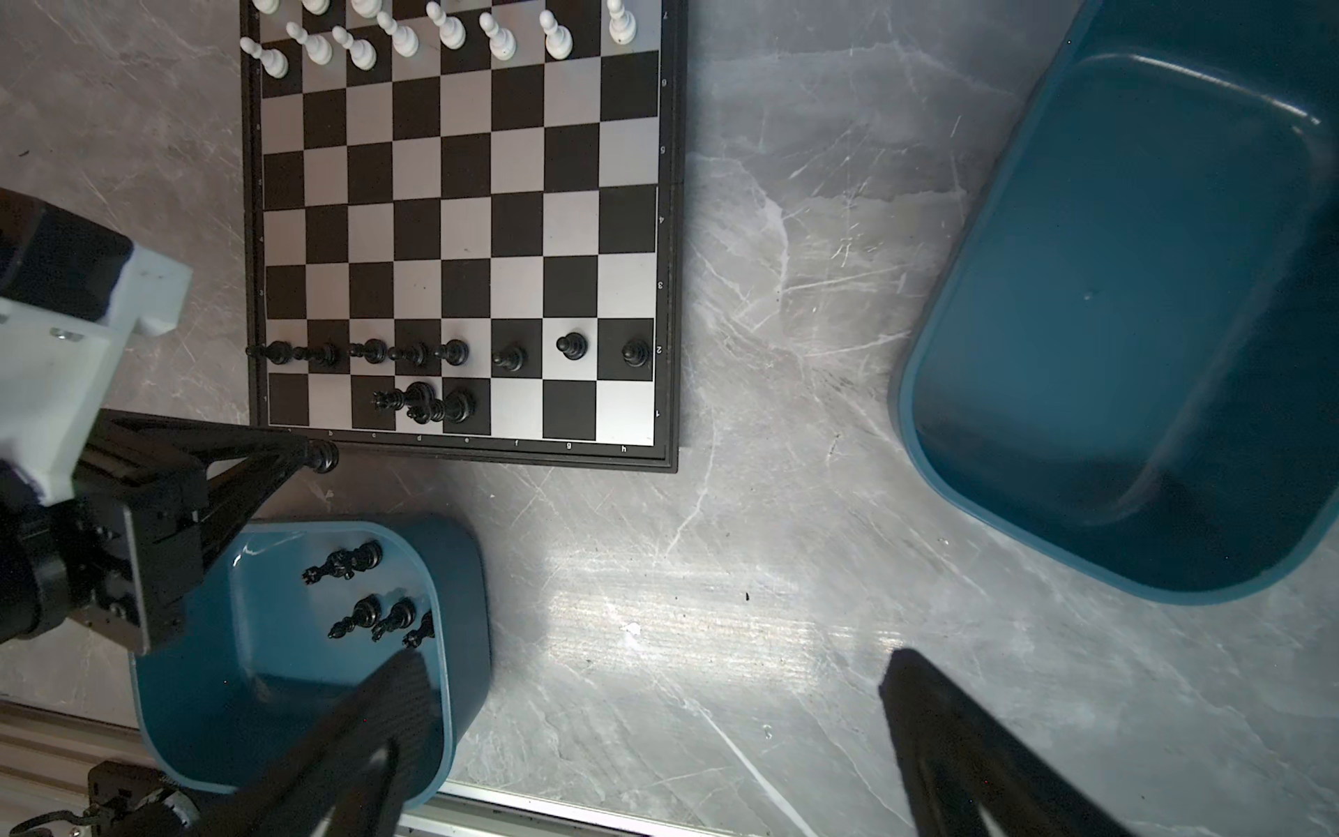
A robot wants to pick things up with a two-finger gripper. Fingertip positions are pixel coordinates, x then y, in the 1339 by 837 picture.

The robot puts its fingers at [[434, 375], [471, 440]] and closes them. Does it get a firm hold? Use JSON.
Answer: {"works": true}

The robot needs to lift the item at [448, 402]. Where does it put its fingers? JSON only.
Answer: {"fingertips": [[431, 377], [469, 443]]}

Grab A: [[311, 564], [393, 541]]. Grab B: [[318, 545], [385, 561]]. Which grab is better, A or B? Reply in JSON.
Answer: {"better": "B", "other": "blocked"}

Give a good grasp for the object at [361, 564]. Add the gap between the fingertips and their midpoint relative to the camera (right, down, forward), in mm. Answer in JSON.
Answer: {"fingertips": [[315, 557], [393, 567]], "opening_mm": 68, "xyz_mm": [-222, 109, 348]}

